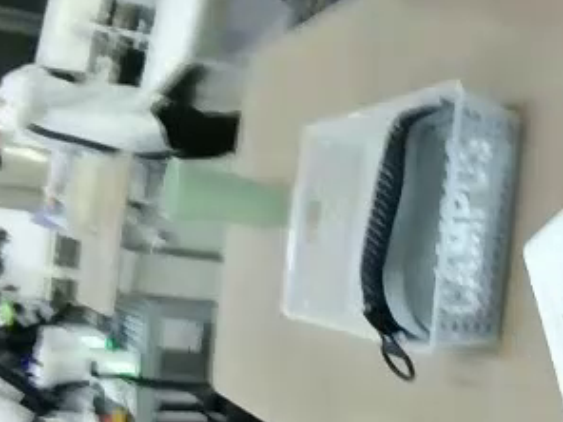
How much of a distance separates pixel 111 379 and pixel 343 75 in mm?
1845

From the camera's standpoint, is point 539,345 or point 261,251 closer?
point 539,345

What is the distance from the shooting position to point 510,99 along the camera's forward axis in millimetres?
564

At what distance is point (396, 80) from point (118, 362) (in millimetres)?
1956

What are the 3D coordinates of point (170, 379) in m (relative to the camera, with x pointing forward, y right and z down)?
(2.367, -0.404, 0.583)

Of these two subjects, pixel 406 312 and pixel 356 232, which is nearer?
pixel 406 312

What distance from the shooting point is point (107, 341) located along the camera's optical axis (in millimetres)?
2904

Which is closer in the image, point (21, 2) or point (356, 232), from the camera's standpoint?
point (356, 232)

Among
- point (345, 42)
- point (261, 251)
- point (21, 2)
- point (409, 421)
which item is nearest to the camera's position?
point (409, 421)

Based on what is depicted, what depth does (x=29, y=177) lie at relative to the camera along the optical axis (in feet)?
18.418

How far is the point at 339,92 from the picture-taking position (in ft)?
2.905

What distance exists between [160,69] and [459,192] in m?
1.738

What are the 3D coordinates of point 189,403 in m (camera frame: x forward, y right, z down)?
(2.758, -0.397, 0.785)

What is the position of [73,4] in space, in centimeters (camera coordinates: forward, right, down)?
(486.6, -159.1, -152.8)

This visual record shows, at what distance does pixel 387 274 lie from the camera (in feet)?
1.728

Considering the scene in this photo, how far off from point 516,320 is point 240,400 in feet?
2.026

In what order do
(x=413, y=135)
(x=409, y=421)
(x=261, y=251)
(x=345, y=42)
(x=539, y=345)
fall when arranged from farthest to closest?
(x=261, y=251) > (x=345, y=42) > (x=409, y=421) > (x=413, y=135) > (x=539, y=345)

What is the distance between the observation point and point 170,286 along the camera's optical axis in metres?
3.783

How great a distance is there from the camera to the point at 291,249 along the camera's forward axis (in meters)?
0.759

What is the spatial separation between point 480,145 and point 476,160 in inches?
0.52

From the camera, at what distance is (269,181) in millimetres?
1059

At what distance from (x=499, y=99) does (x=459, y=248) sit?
0.154m

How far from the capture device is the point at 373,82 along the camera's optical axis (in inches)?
31.60
